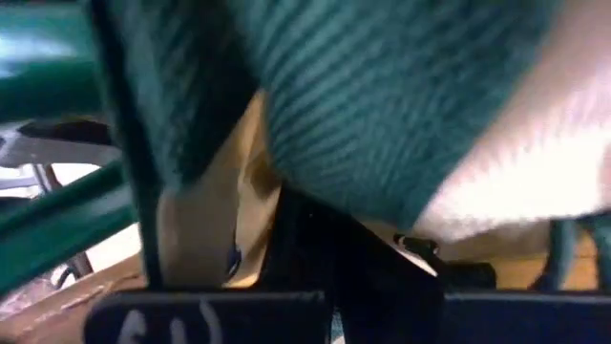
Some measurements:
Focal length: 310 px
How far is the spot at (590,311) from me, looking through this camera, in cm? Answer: 3.5
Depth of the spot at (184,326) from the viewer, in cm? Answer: 3.5
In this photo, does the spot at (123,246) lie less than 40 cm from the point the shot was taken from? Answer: yes
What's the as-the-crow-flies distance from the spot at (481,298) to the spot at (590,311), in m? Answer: 0.012
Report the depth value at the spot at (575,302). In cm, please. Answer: 3.5
